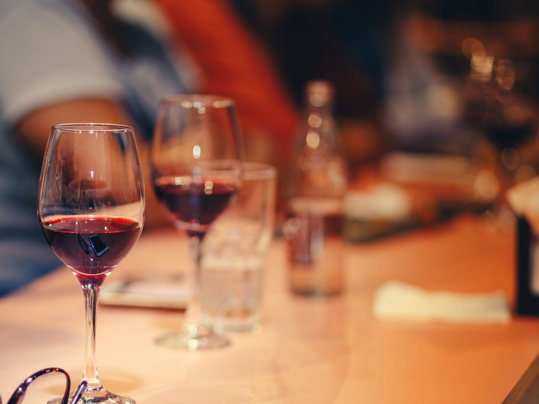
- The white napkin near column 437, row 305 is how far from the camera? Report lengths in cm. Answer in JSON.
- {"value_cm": 117.7}
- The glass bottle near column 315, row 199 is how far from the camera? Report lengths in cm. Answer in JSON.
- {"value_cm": 131.2}
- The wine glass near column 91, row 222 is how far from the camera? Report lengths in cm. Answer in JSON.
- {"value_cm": 87.4}
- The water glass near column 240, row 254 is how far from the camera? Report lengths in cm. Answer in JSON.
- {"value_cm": 116.0}
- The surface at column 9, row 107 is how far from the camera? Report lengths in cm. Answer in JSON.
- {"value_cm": 162.3}
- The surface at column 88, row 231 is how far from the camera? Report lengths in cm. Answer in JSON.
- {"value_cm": 87.4}
